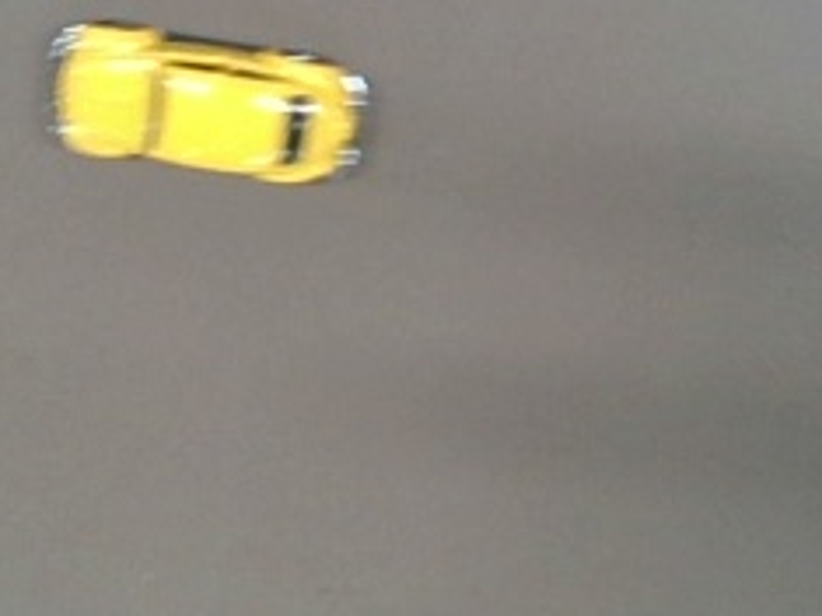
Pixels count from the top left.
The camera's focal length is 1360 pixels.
the car seen at (138, 92) grasp width (centimeters): 4.7
the car seen at (138, 92) long side (centimeters): 11.1
measured depth of the car seen at (138, 92) (centimeters): 47.6
